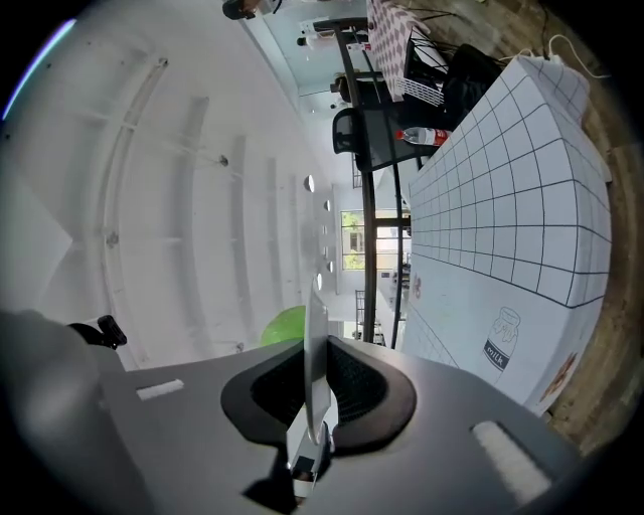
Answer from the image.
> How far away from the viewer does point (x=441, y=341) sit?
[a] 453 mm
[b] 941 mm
[a] 453 mm
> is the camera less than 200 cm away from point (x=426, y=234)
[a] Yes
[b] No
[a] Yes
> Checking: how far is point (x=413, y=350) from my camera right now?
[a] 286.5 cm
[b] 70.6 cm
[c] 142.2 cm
[b] 70.6 cm
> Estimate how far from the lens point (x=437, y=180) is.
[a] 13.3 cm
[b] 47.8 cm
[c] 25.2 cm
[b] 47.8 cm
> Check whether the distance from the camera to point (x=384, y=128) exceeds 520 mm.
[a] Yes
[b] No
[a] Yes
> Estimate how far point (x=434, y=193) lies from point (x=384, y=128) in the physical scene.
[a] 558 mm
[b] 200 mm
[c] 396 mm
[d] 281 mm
[a] 558 mm
